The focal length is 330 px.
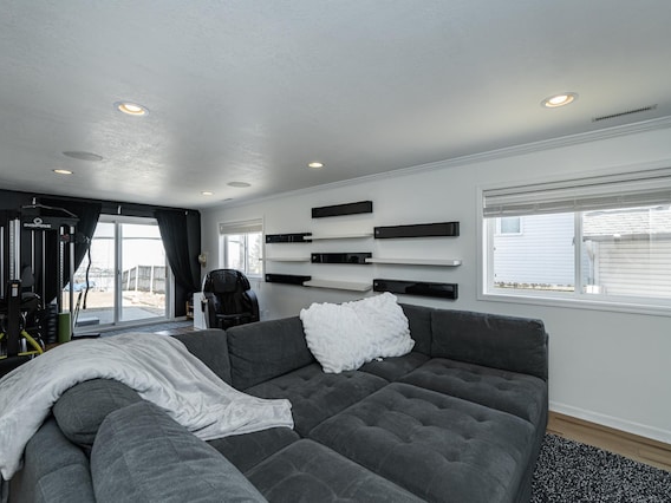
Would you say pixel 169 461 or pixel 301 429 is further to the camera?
pixel 301 429

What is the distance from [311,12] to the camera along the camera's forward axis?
120cm

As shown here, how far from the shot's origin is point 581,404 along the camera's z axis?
8.35 feet

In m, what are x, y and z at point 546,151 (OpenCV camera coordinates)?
(1.74, -0.82, 2.66)

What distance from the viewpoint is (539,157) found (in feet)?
8.83

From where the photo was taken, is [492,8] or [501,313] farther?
[501,313]

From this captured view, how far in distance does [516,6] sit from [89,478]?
1966 mm

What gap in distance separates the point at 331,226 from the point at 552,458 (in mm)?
3111

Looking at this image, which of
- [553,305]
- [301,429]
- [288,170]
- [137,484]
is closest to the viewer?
[137,484]

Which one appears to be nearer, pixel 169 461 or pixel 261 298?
pixel 169 461

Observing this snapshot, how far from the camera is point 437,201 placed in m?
3.28

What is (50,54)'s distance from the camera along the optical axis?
4.75 feet

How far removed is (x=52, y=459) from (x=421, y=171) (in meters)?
3.31

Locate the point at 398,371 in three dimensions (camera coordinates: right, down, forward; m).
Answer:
(0.45, 0.85, 2.31)

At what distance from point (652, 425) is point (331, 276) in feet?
10.5

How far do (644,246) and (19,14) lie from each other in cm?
372

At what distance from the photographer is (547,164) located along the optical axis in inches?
105

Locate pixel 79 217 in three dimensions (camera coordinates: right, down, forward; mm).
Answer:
(-4105, -542, 5267)

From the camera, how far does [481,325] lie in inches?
97.3

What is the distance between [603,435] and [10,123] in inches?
183

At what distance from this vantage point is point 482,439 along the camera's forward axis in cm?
142

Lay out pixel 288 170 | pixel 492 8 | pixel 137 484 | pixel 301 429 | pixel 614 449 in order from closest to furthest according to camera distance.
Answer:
pixel 137 484
pixel 492 8
pixel 301 429
pixel 614 449
pixel 288 170

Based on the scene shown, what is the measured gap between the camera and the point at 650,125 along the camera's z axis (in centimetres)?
222
